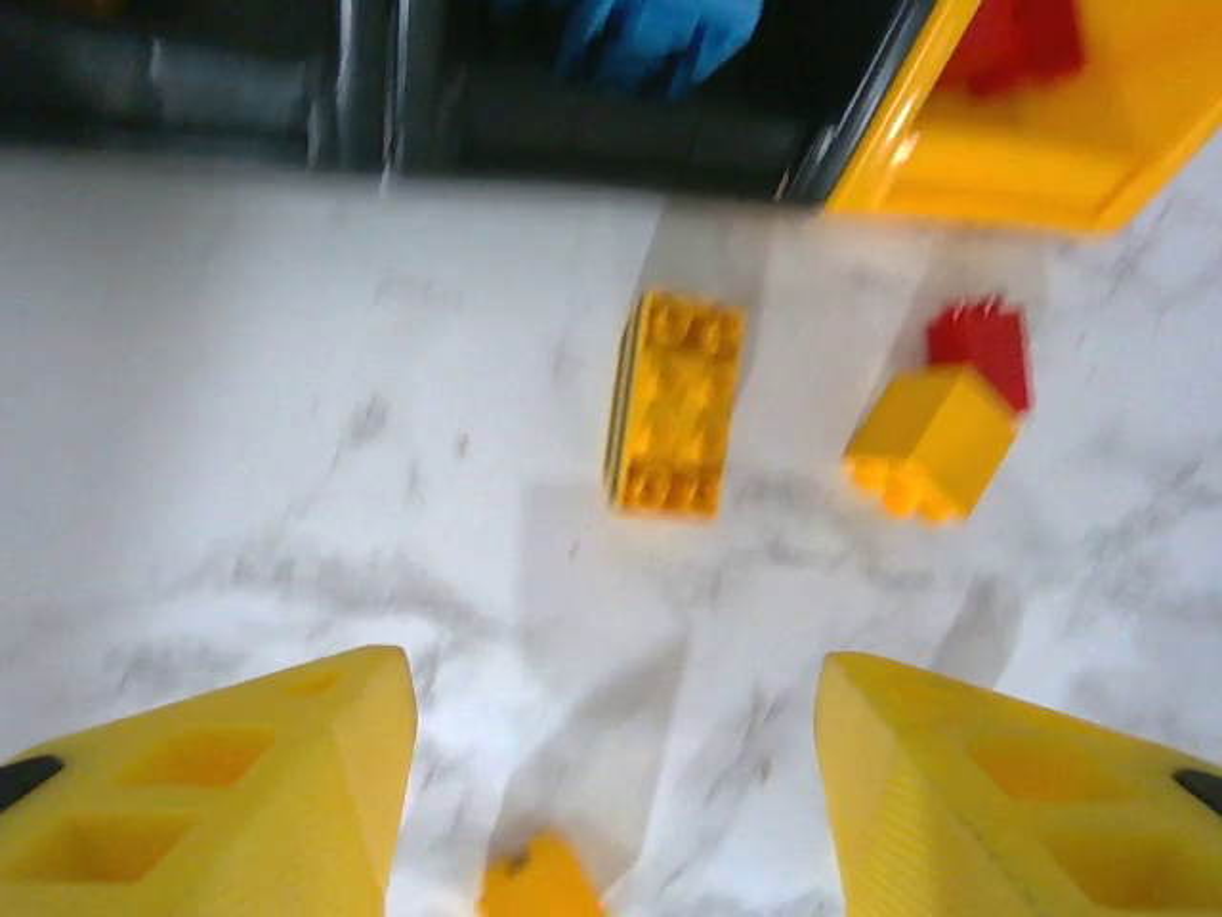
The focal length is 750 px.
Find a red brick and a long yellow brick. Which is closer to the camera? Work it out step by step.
Red brick: at (984, 344), depth ~ 25.3 cm
Long yellow brick: at (673, 402), depth ~ 21.3 cm
Comparison: 21.3 < 25.3
Answer: long yellow brick
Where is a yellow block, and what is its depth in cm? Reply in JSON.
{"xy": [932, 440], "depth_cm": 23.1}
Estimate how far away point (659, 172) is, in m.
0.194
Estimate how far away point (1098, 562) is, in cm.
30.2
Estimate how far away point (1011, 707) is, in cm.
7.4
